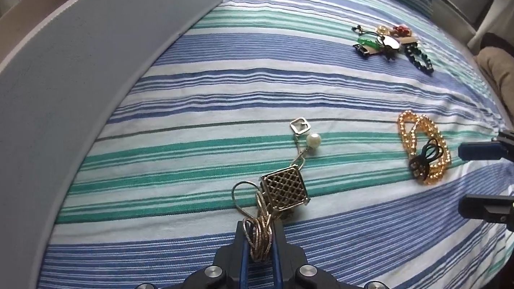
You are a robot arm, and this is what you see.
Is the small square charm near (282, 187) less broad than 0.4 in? No
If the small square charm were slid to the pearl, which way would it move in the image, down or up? up
